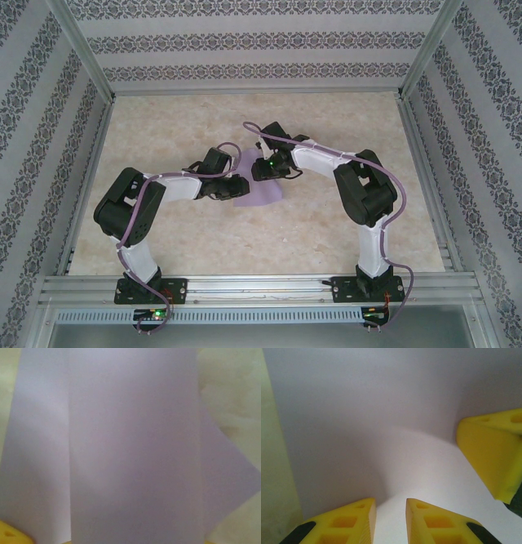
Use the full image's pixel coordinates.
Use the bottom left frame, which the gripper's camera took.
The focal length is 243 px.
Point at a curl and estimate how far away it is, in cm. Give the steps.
Position in the image: (130, 432)
Edges: (70, 457), (200, 455)
Size in pixels = √((200 − 70)² + (457 − 455)²) = 130 px
Actual size ≈ 3.3 cm
Depth = focal length × actual size ÷ size in pixels = 243 × 3.3 ÷ 130 = 6.2 cm
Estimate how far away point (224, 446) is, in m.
0.098
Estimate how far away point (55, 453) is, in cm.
12.5
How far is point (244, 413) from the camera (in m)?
0.094
